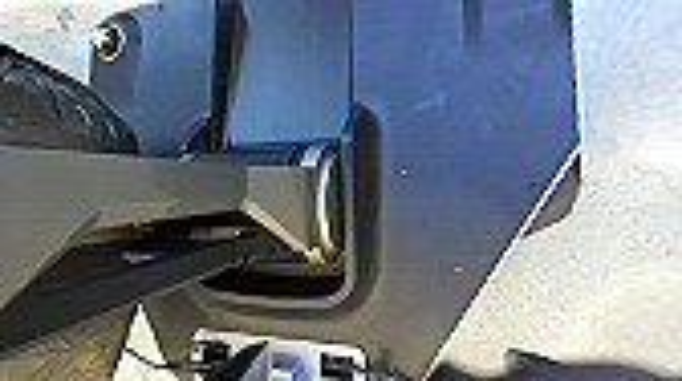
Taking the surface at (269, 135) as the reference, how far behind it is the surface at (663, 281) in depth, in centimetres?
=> 10 cm
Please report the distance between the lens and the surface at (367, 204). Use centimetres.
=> 38 cm
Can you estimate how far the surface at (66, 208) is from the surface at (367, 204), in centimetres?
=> 28 cm
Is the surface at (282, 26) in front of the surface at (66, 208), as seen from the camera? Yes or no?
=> no
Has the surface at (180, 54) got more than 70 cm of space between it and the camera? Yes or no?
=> no
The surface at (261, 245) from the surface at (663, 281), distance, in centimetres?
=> 65 cm
